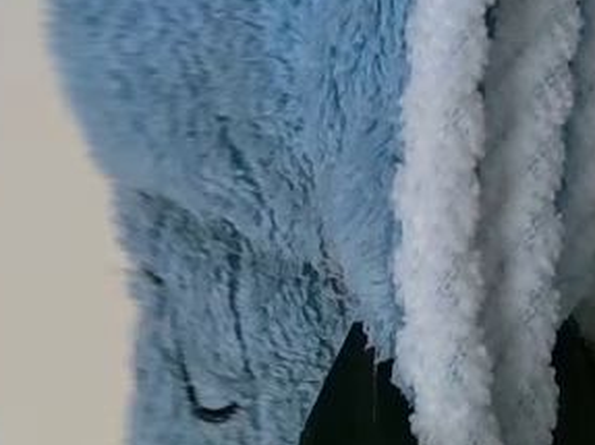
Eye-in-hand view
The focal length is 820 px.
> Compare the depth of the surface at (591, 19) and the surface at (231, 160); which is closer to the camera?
The surface at (591, 19) is nearer the lens.
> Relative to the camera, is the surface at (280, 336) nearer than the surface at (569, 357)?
No
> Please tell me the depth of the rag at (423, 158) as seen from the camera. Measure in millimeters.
That's 89 mm.
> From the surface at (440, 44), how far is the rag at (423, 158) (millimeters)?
Close to 13 mm.
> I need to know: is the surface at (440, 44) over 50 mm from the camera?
Yes
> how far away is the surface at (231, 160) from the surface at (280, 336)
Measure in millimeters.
~30 mm
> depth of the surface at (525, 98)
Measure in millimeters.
Roughly 93 mm.
